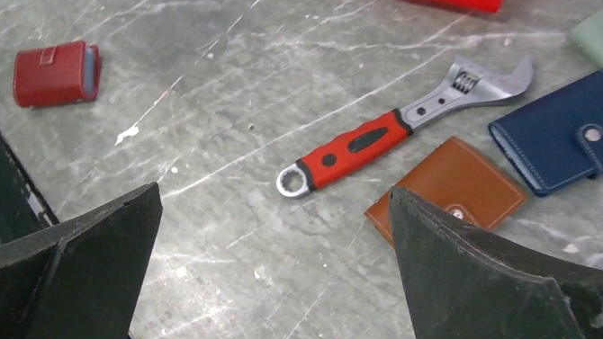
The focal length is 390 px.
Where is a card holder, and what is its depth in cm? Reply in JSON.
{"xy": [567, 138], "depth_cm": 30.7}
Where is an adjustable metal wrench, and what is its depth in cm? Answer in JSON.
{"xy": [472, 87], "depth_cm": 35.4}
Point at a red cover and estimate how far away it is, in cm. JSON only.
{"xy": [48, 81], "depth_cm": 47.3}
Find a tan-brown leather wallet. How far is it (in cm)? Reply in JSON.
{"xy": [455, 179], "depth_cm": 32.2}
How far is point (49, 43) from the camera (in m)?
0.55
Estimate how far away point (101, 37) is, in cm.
52.4
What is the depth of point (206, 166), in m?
0.41
